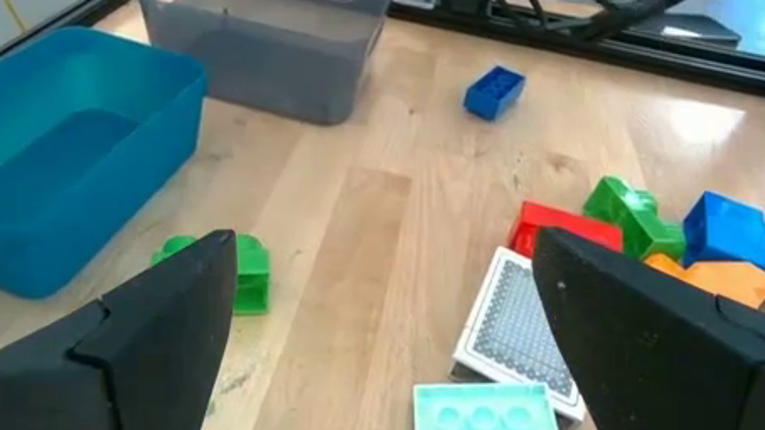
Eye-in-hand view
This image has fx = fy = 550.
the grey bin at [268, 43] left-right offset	Left by 5.9 centimeters.
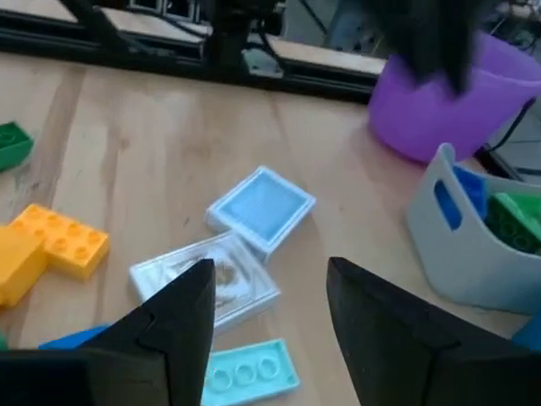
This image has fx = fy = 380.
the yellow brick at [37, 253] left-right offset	Left by 13.9 centimeters.
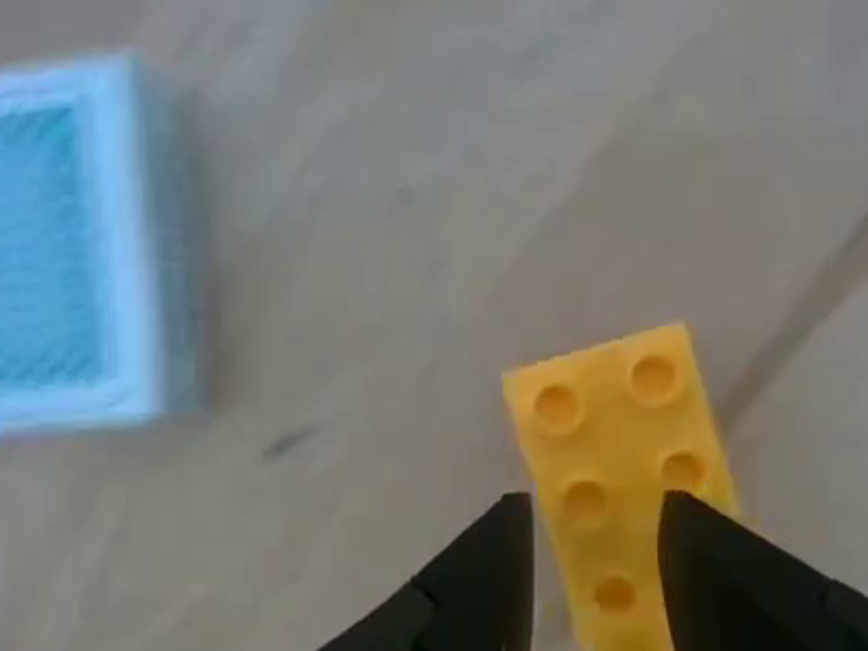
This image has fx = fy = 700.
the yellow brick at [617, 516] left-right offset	Right by 0.5 centimeters.
